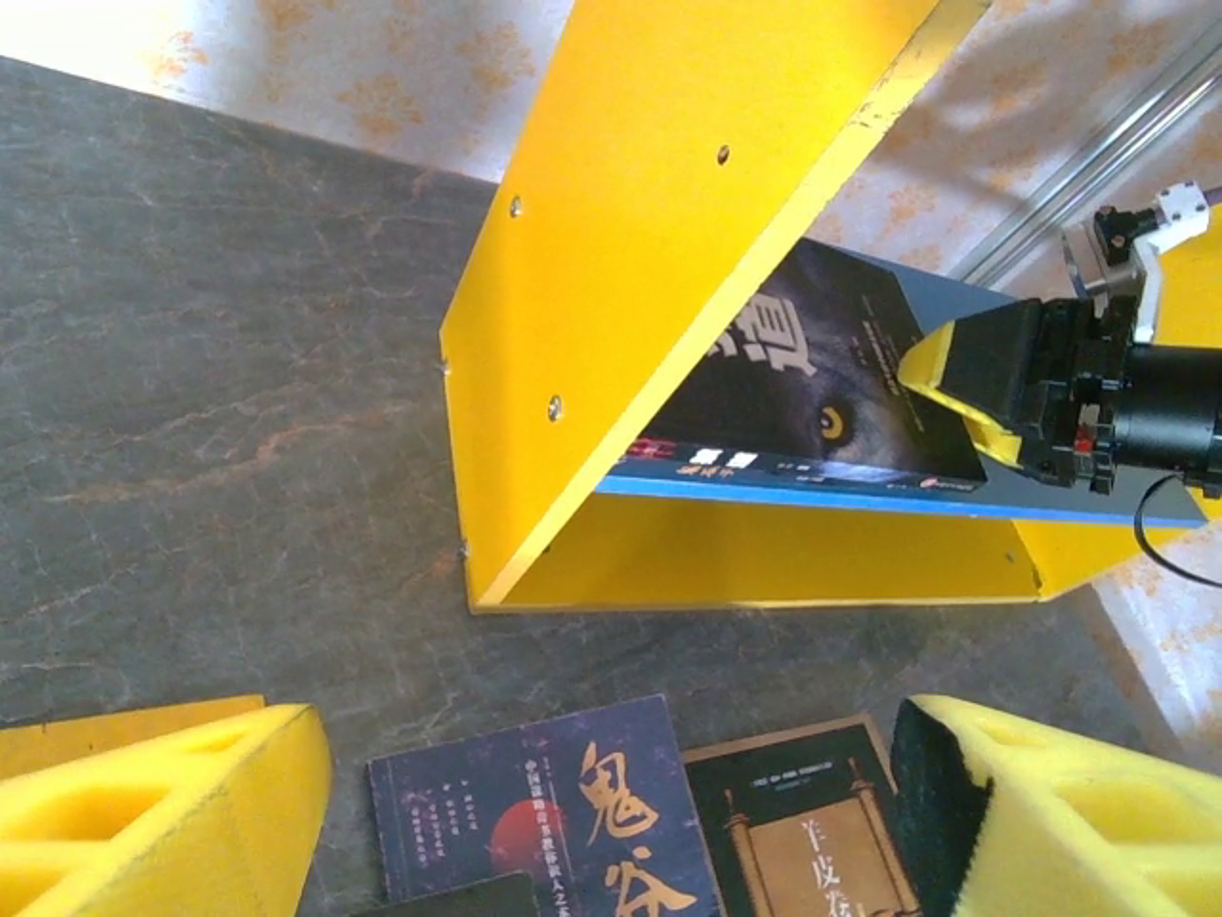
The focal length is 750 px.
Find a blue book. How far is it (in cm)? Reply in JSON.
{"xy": [575, 801], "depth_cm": 35.2}
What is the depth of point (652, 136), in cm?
26.3
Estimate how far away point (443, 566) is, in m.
0.411
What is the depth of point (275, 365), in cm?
43.3
